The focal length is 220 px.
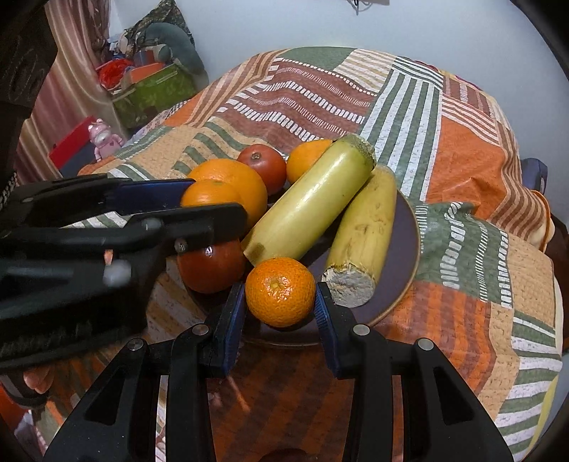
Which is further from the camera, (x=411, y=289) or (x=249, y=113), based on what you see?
(x=249, y=113)

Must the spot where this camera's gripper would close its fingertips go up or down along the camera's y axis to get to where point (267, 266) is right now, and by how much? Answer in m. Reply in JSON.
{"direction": "up", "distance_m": 0.020}

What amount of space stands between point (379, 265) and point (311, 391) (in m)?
0.084

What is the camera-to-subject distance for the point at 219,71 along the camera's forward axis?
3.586 ft

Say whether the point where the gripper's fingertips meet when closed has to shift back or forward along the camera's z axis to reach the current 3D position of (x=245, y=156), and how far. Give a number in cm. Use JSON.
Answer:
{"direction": "forward", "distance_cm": 5.8}

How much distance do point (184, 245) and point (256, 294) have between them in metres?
0.049

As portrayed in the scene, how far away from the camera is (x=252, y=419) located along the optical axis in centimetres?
9.5

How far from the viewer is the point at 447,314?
0.358 feet

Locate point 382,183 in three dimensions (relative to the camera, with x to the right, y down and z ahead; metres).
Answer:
(0.075, -0.037, 0.142)

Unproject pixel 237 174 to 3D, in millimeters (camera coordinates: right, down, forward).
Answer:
(-27, -41, 141)

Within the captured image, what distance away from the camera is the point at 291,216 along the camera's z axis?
0.133m

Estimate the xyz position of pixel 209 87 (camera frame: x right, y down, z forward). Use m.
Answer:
(-0.133, -0.289, 0.341)

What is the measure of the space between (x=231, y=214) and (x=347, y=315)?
0.218 ft

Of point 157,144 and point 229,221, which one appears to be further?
point 157,144

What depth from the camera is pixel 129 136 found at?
1206 millimetres

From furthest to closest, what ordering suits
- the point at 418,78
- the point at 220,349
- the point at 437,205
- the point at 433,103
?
1. the point at 418,78
2. the point at 433,103
3. the point at 437,205
4. the point at 220,349

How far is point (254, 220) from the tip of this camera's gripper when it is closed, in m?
0.055

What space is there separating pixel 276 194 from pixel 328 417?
0.183 m

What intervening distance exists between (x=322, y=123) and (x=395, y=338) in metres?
0.258

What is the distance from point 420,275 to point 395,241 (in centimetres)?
3.2

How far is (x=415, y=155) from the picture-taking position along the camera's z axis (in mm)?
212

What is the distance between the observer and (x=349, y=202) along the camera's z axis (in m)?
0.143

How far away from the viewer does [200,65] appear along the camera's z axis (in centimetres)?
101.9

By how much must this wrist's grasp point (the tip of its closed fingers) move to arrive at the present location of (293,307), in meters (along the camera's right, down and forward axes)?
(0.007, -0.002, -0.027)

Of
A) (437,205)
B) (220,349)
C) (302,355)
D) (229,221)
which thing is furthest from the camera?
(437,205)

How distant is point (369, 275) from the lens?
108 mm
